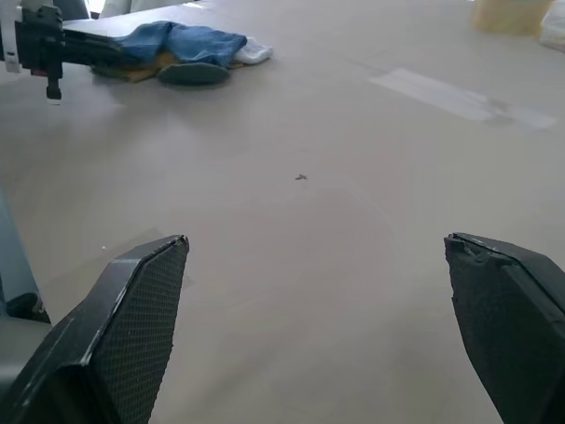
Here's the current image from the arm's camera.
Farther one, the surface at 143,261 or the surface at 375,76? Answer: the surface at 375,76
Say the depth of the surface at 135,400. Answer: 7 centimeters
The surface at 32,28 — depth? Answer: 34 centimeters
